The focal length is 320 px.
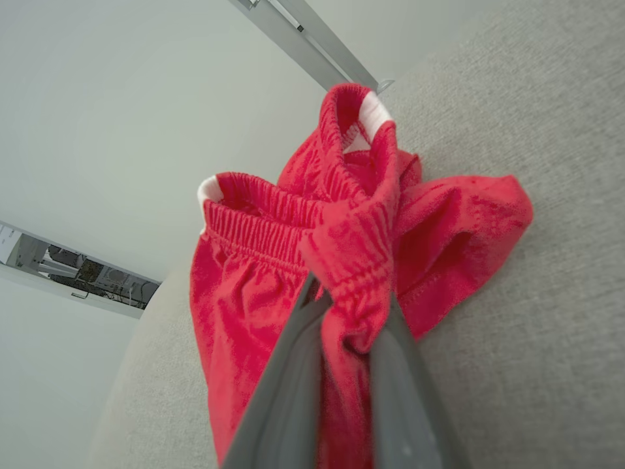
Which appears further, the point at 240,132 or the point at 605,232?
the point at 240,132

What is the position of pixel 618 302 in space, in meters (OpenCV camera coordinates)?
(0.088, 0.019, 0.084)

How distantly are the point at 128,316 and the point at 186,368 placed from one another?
814mm

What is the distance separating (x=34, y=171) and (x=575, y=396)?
1075 mm

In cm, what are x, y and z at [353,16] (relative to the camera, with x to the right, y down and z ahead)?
(6.3, -33.4, 48.2)

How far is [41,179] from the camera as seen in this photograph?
0.838 m

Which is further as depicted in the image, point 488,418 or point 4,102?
point 4,102

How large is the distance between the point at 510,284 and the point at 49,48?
30.72 inches

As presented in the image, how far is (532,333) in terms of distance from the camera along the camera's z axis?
0.321ft

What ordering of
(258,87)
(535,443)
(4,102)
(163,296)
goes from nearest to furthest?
(535,443)
(163,296)
(258,87)
(4,102)

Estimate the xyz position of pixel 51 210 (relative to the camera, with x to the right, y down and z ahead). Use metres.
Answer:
(-0.735, -0.069, 0.935)

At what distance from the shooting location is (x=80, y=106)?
0.659 metres

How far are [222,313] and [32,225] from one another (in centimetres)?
118.3

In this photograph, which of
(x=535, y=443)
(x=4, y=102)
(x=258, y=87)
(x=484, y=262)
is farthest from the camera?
(x=4, y=102)

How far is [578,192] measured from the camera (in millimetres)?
106

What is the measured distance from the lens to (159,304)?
1.629 feet

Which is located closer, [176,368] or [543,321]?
[543,321]

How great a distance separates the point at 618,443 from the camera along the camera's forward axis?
72mm

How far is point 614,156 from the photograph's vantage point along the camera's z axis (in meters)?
0.102

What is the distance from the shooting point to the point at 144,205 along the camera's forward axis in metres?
0.888

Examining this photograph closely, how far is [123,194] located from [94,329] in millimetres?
381

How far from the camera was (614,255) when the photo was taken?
9.0cm

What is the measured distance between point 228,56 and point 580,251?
1.958 ft
